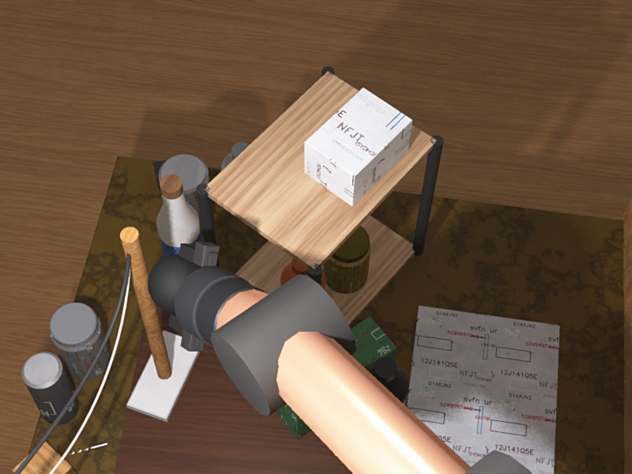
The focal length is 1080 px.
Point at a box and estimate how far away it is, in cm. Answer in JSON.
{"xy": [357, 146], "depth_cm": 133.8}
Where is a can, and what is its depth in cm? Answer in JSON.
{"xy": [49, 386], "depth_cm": 140.7}
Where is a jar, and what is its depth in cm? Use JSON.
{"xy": [349, 264], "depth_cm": 154.3}
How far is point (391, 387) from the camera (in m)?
1.40
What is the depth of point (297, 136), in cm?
142.9
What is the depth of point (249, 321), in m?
1.00
